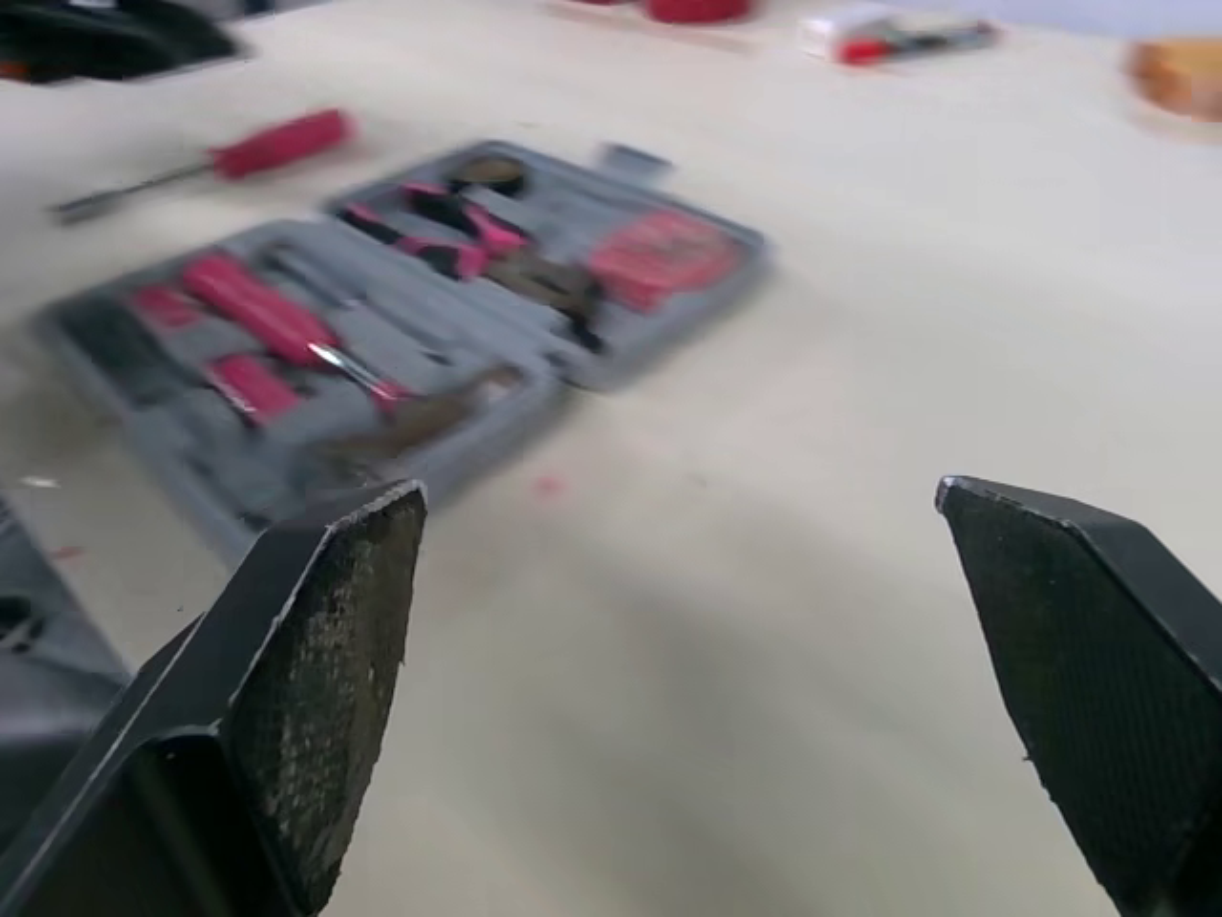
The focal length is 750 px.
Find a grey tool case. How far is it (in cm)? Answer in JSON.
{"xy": [443, 335], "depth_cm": 28.1}
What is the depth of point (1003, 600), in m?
0.087
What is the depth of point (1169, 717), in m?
0.061
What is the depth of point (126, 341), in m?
0.287
